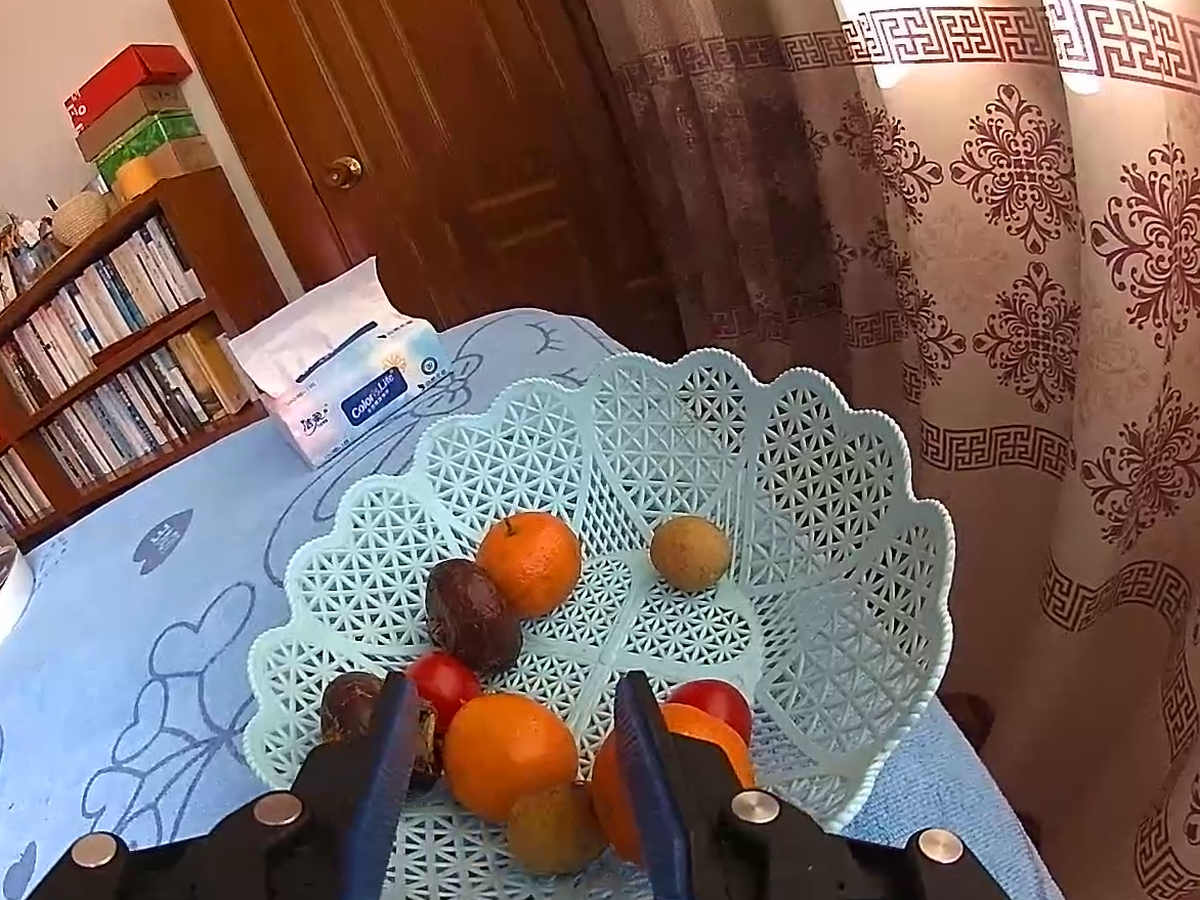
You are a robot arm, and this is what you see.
Question: Should the operator aim the camera further left or right to push the pale blue lattice basket at <826, 622> out of the frame sooner?
Answer: left

Question: If the arm on the image's left takes whichever of the two is further left, which does it take, the tomato at <440, 677> or the small brownish-green round fruit at <690, 552>?
Answer: the tomato

Question: Told to pick the object farther right in the photo, which should the robot choose: the small brownish-green round fruit at <690, 552> or the tomato at <440, 677>?
Answer: the small brownish-green round fruit

Question: Which direction of camera yaw, left or right, would bring the pale blue lattice basket at <826, 622> closer to the middle of the image?
Answer: right

